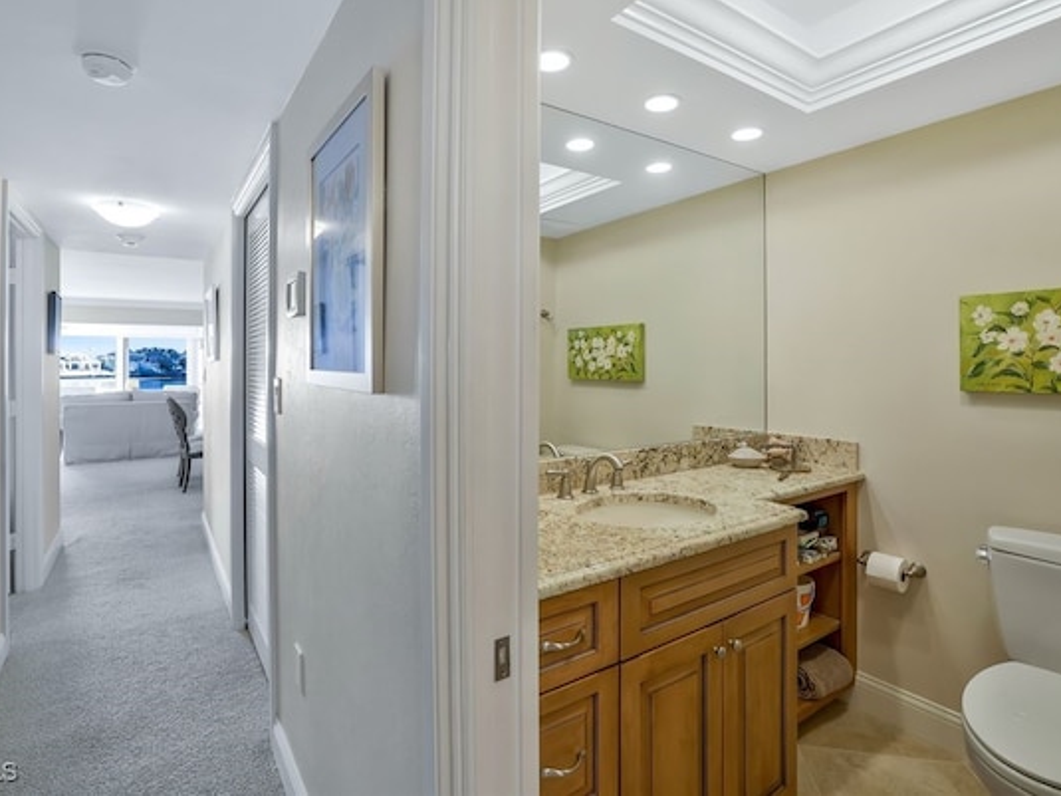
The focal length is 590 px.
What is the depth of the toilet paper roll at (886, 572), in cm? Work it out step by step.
Endpoints: (864, 573), (909, 586)
True size ≈ 17.2 cm
Size in the image = √((909 - 864)² + (586 - 573)²) = 47 px
Distance from the camera = focal length · true size / size in the image = 590 · 17.2 / 47 = 215.9 cm
